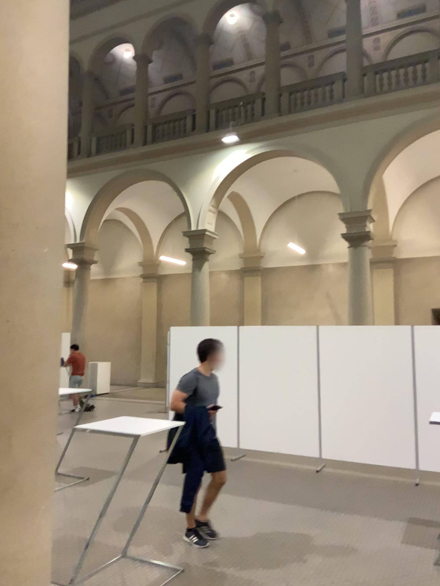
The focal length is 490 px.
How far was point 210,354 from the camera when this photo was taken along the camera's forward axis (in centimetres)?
422

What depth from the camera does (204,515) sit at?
4141mm

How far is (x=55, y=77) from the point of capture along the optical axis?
2654mm

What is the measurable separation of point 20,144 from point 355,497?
451 centimetres

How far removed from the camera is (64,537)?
4117 mm

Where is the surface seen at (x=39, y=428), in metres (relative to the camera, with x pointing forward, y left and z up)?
(2.45, 0.91, -0.71)

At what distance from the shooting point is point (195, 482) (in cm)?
402

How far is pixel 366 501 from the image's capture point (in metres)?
4.87

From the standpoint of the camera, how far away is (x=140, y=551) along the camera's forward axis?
388cm

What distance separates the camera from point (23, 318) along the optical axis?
244 cm

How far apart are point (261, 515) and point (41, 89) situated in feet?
13.2

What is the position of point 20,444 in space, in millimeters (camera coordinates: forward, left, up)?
(2385, 973, -773)

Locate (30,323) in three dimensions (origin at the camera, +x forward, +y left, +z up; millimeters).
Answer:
(2457, 957, -183)

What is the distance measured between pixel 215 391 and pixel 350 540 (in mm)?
1687

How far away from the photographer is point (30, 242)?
2.49m
